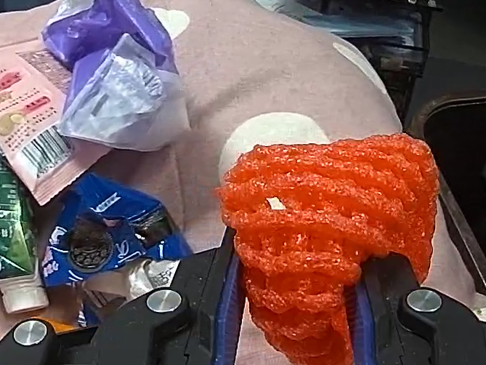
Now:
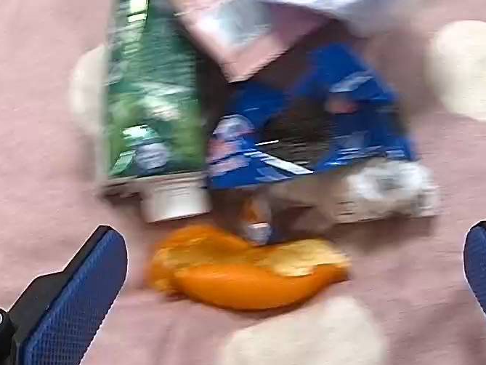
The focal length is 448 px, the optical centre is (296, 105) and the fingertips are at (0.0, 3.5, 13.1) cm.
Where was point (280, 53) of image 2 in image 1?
[76, 176]
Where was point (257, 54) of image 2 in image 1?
[59, 180]
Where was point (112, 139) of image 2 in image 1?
out of view
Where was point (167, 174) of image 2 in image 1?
[5, 277]
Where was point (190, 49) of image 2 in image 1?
[13, 179]
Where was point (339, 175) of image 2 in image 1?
[125, 274]
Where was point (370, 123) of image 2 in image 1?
[130, 234]
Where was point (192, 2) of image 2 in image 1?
[10, 142]
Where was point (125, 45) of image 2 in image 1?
out of view
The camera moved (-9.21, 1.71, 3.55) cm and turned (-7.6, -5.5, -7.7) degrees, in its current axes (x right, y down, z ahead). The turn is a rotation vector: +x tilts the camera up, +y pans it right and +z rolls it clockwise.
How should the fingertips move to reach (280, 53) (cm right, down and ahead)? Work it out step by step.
Same point in image 1: (76, 176)
Lens distortion: too large to triangulate
Estimated depth ≈ 19.7 cm
Right of the camera = (x − centre x) × depth / focal length = (280 − 296) × 19.7 / 448 = -0.7 cm
Down from the camera = (y − centre y) × depth / focal length = (53 − 105) × 19.7 / 448 = -2.3 cm
Offset = (right, down, depth) − fingertips = (-0.7, -2.3, 19.7) − (0.0, 3.5, 13.1) = (-0.7, -5.8, 6.6) cm
If I closed now, would that point be between the fingertips? no
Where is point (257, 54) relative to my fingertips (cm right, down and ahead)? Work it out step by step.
Same point in image 1: (59, 180)
Lens distortion: too large to triangulate
Estimated depth ≈ 19.1 cm
Right of the camera = (x − centre x) × depth / focal length = (257 − 296) × 19.1 / 448 = -1.7 cm
Down from the camera = (y − centre y) × depth / focal length = (54 − 105) × 19.1 / 448 = -2.2 cm
Offset = (right, down, depth) − fingertips = (-1.7, -2.2, 19.1) − (0.0, 3.5, 13.1) = (-1.7, -5.7, 6.0) cm
If I closed now, would that point be between the fingertips? no
